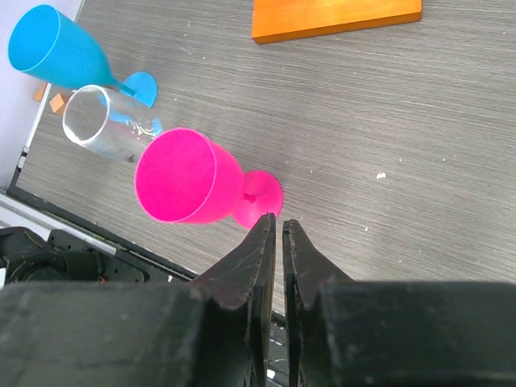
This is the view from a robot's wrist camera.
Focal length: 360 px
Question: Given the gripper's current pointing direction, how far ahead of the fingertips is the pink goblet? Roughly is fine.
Answer: 0.15 meters

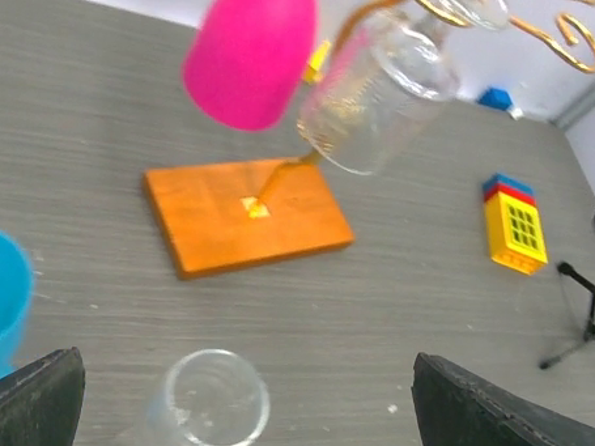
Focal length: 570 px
Question: Given the gripper's current pointing direction, how far ahead of the fingertips is the pink cup? Roughly is fine.
Answer: 0.27 meters

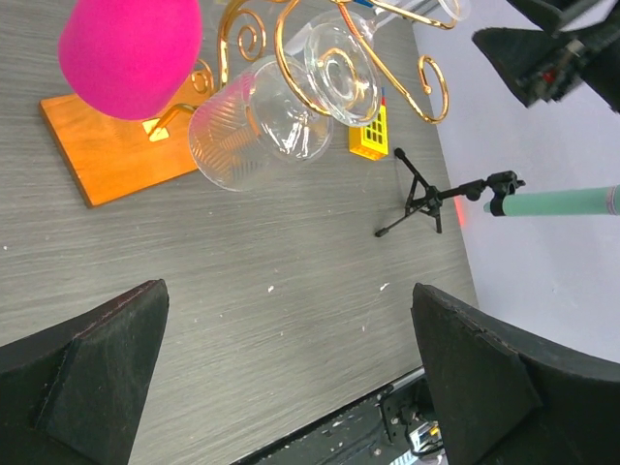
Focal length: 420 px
Question: Given the gripper's current pointing direction, how far ahead of the fingertips is the pink cup? Roughly is fine.
Answer: 0.16 meters

